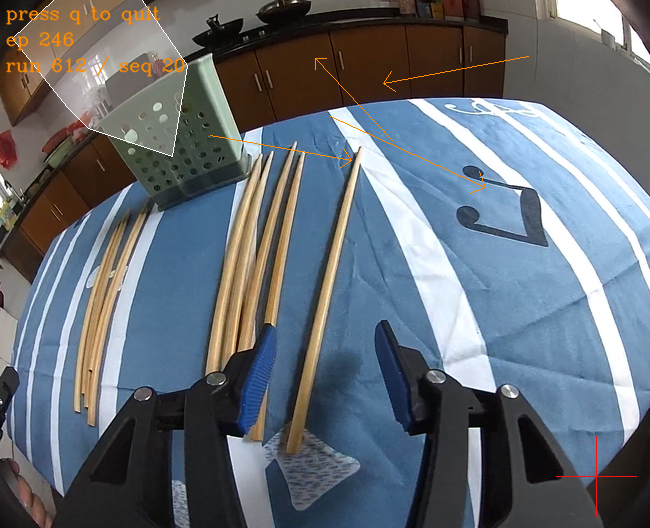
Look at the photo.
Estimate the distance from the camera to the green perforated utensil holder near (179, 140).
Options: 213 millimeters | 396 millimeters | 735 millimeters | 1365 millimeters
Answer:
213 millimeters
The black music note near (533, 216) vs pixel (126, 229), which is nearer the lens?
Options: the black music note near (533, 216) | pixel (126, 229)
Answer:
the black music note near (533, 216)
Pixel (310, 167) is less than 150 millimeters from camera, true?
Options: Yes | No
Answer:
No
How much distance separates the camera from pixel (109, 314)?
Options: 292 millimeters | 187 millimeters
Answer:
187 millimeters
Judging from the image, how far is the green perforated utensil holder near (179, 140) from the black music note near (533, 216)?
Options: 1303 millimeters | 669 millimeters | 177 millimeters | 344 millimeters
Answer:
344 millimeters
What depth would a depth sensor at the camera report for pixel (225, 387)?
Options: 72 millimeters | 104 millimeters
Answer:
72 millimeters
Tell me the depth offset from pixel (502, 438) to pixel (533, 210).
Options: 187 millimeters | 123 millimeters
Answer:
123 millimeters
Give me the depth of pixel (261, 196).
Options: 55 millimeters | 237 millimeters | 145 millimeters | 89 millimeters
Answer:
237 millimeters
